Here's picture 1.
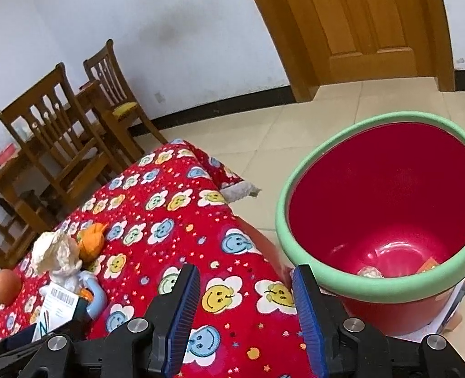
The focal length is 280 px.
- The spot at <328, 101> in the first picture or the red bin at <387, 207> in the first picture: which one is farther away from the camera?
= spot at <328, 101> in the first picture
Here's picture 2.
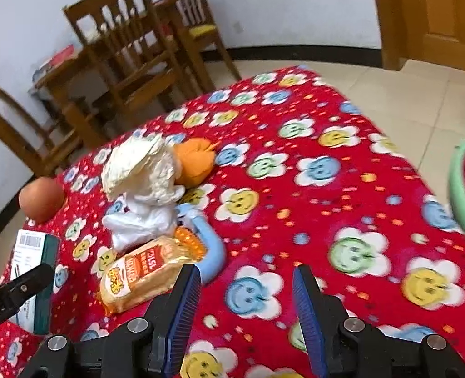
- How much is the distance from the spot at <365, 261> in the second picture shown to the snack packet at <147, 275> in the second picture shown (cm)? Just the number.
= 15.3
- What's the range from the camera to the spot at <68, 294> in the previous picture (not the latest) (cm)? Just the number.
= 24.5
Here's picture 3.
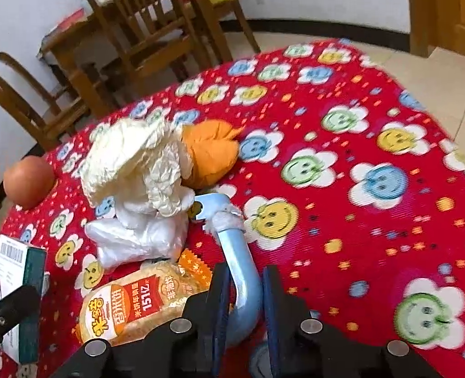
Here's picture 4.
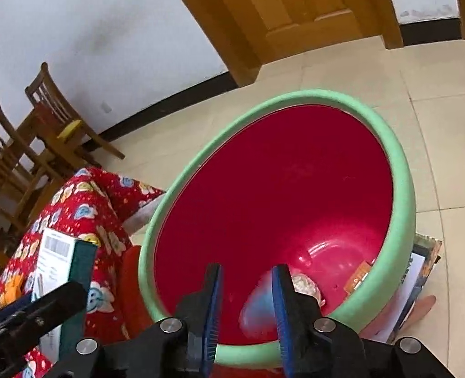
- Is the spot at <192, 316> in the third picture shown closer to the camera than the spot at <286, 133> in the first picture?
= yes
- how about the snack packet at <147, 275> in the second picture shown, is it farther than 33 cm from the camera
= no
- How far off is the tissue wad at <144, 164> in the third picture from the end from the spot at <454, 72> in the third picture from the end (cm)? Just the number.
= 174.3
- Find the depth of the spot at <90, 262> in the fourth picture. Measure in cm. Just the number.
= 15.4
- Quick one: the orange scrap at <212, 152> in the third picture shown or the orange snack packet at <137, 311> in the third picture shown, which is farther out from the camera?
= orange scrap
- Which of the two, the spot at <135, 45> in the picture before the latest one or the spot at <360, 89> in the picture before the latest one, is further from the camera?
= spot at <135, 45> in the picture before the latest one
